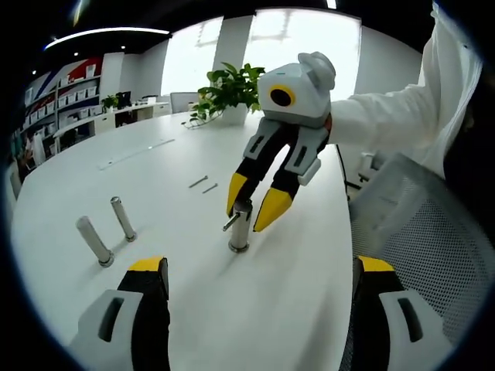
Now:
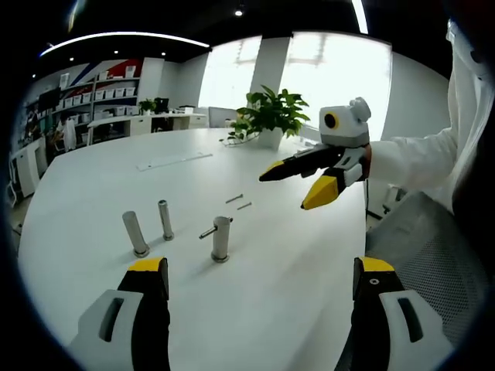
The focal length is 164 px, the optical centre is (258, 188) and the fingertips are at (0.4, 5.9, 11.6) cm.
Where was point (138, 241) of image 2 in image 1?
[99, 249]
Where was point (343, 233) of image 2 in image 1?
[323, 208]
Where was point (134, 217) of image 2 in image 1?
[88, 223]
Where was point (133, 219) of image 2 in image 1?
[88, 226]
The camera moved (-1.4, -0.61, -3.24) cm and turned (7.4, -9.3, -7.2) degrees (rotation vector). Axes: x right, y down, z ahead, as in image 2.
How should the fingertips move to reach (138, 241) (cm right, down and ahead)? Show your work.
In image 1: (99, 249)
Lens distortion: too large to triangulate
Estimated depth: about 16.2 cm
Right of the camera: about -15.6 cm
Down from the camera: about 6.8 cm
Offset = (right, down, depth) - fingertips = (-15.6, 6.8, 16.2) - (0.4, 5.9, 11.6) = (-16.0, 0.9, 4.6) cm
Is that point where the fingertips would close? no
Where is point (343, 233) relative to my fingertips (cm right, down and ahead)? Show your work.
In image 1: (323, 208)
Lens distortion: too large to triangulate
Estimated depth: about 30.6 cm
Right of the camera: about 17.8 cm
Down from the camera: about 9.5 cm
Offset = (right, down, depth) - fingertips = (17.8, 9.5, 30.6) - (0.4, 5.9, 11.6) = (17.4, 3.6, 19.0) cm
Is that point where the fingertips would close? no
